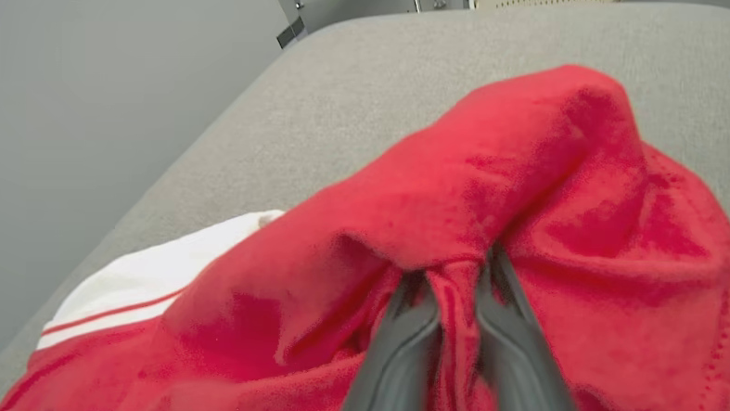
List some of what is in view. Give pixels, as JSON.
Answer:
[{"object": "garment", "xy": [589, 208]}]

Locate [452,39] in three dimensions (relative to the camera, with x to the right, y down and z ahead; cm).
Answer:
(9.0, -17.2, 46.5)

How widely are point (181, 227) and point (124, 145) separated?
28.1 centimetres

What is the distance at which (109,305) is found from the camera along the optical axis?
0.286 metres

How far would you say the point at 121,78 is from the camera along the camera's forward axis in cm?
54.8

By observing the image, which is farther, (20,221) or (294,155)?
(20,221)

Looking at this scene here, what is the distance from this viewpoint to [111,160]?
0.561 m

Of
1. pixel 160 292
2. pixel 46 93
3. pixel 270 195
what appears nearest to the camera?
pixel 160 292

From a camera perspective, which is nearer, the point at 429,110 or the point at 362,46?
the point at 429,110

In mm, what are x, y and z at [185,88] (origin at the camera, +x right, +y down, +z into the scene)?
(-221, -146, 610)

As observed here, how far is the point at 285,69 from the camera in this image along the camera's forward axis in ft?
1.710

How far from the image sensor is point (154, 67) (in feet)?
1.890

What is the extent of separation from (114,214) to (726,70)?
635 millimetres

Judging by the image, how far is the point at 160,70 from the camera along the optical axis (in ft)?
1.909

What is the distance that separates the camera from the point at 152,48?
568mm

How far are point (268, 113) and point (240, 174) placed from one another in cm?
9.6

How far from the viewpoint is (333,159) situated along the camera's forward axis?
349 mm

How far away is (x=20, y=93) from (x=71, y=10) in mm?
96
